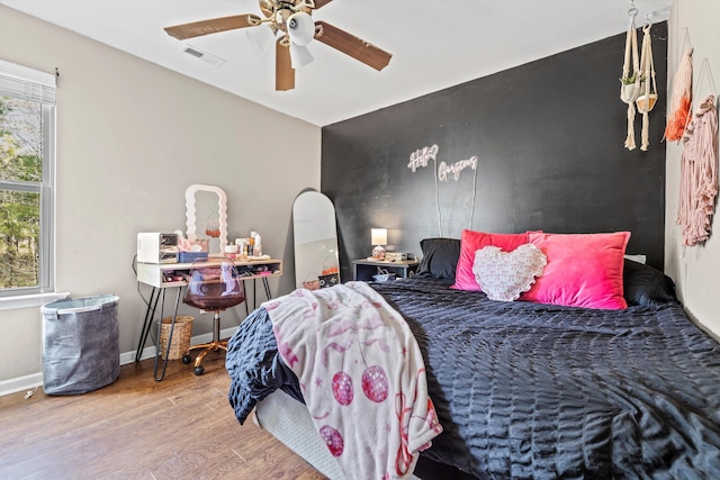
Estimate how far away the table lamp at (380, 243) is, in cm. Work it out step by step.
Edge pixels: (379, 227), (379, 259)
Physical size ≈ 33.4 cm
Size in pixels = 259 − 227 = 32 px
Focal length ≈ 340 px
Distance from the camera = focal length × physical size ÷ size in pixels = 340 × 33.4 ÷ 32 = 354.9 cm
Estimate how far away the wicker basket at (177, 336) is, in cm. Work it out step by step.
Edge pixels: (177, 315), (177, 359)
Physical size ≈ 36.0 cm
Size in pixels = 359 − 315 = 44 px
Distance from the camera = focal length × physical size ÷ size in pixels = 340 × 36.0 ÷ 44 = 278.2 cm
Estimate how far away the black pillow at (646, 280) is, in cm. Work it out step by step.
Edge pixels: (623, 285), (675, 285)
Physical size ≈ 27.5 cm
Size in pixels = 675 − 623 = 52 px
Distance from the camera = focal length × physical size ÷ size in pixels = 340 × 27.5 ÷ 52 = 179.8 cm
